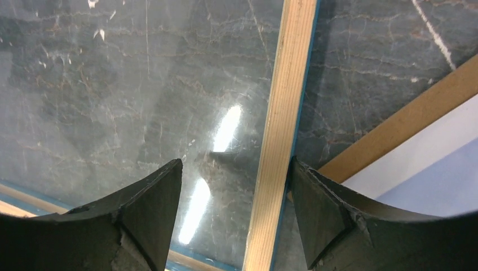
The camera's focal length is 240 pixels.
Gripper needs to go left or right to reach the brown backing board at x=296, y=16?
Answer: right
Need depth of the brown backing board at x=296, y=16 from the camera. Measure in centimeters.
Answer: 13.2
